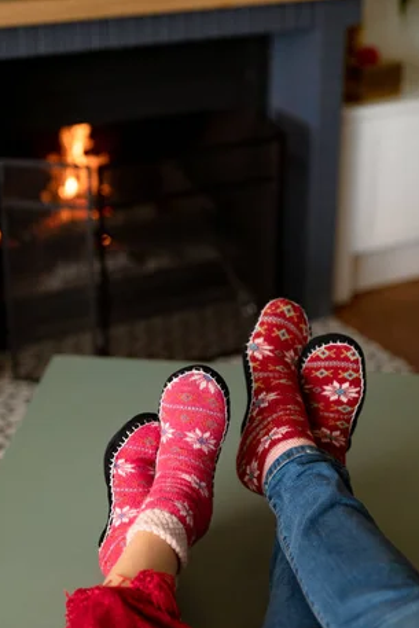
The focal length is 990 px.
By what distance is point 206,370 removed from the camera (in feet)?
4.50

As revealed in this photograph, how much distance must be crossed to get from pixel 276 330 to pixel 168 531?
1.57 ft

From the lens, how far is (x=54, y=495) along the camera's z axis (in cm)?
141

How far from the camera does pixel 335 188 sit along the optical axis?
2.59 meters

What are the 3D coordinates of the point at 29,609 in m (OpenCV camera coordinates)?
(-0.22, 0.36, 1.21)

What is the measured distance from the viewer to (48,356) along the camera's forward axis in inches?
95.4

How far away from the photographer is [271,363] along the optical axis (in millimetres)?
1497

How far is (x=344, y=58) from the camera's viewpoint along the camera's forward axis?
2.47 meters

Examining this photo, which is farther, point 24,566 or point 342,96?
point 342,96

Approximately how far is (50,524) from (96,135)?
49.3 inches

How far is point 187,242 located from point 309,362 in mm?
1001

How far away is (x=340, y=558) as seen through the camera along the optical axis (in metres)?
1.08

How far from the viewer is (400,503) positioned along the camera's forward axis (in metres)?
1.40

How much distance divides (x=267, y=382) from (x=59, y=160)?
108 centimetres

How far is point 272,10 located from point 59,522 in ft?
4.73

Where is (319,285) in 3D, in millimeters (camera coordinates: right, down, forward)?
(299, -79, 2679)

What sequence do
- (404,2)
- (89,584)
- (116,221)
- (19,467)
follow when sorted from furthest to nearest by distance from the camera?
(404,2) → (116,221) → (19,467) → (89,584)

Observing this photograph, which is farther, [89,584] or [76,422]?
[76,422]

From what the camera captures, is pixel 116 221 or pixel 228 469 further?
pixel 116 221

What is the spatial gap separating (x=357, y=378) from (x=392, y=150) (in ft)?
4.43

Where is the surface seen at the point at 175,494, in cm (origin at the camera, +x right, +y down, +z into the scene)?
(-4, 22, 123)

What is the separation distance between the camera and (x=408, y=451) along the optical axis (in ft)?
4.95

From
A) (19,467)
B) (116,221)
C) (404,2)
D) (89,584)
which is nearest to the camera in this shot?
(89,584)
